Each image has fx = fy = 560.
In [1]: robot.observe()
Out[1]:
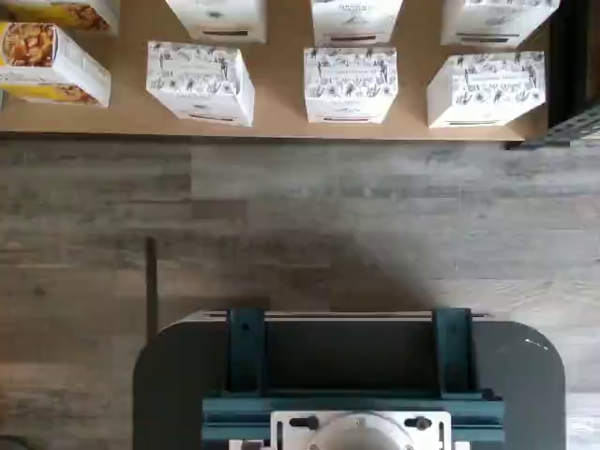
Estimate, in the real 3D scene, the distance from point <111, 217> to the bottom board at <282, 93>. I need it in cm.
38.3 centimetres
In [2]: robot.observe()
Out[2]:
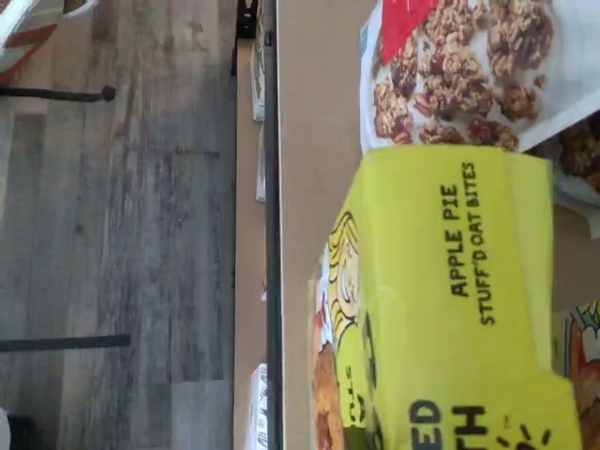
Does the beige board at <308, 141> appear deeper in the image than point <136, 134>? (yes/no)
no
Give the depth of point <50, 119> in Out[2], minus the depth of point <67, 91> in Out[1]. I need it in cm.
21.4 centimetres
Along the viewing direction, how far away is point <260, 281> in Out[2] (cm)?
96.8 centimetres
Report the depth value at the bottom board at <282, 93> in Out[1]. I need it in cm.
95.1 centimetres
